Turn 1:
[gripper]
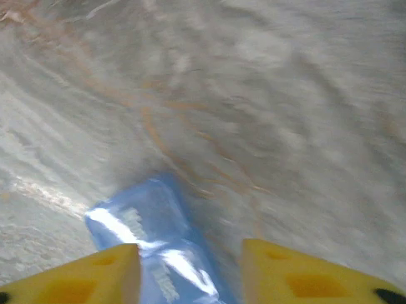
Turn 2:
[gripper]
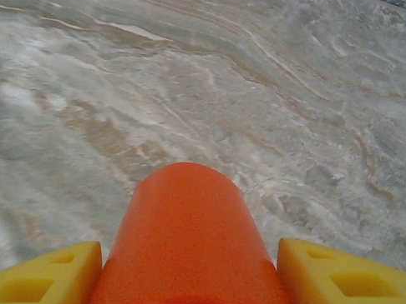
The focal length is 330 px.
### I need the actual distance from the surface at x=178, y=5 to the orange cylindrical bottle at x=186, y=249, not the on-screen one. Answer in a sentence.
In the real scene, the surface at x=178, y=5 and the orange cylindrical bottle at x=186, y=249 are separated by 270 millimetres, point to point.

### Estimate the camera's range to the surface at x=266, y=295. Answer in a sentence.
The camera sees the surface at x=266, y=295 at a depth of 70 millimetres.

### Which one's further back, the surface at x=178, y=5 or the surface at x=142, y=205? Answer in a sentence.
Between the surface at x=178, y=5 and the surface at x=142, y=205, the greater distance from the camera belongs to the surface at x=178, y=5.

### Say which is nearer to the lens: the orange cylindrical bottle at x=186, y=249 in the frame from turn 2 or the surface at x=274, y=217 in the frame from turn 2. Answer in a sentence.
Measured from the camera, the closer of the orange cylindrical bottle at x=186, y=249 in the frame from turn 2 and the surface at x=274, y=217 in the frame from turn 2 is the orange cylindrical bottle at x=186, y=249 in the frame from turn 2.

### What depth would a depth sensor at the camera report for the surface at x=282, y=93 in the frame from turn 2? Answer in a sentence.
The surface at x=282, y=93 in the frame from turn 2 lies at roughly 303 millimetres from the camera.

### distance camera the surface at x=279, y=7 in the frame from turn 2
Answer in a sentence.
The estimated depth of the surface at x=279, y=7 in the frame from turn 2 from the camera is 310 millimetres.

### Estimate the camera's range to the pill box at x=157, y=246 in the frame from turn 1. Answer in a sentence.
The pill box at x=157, y=246 in the frame from turn 1 appears at a camera distance of 141 millimetres.

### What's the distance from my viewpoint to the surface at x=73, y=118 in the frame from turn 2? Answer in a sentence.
In camera coordinates, the surface at x=73, y=118 in the frame from turn 2 has a depth of 270 millimetres.

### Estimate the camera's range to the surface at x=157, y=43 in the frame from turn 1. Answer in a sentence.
Seen from the camera, the surface at x=157, y=43 in the frame from turn 1 lies at a depth of 146 millimetres.

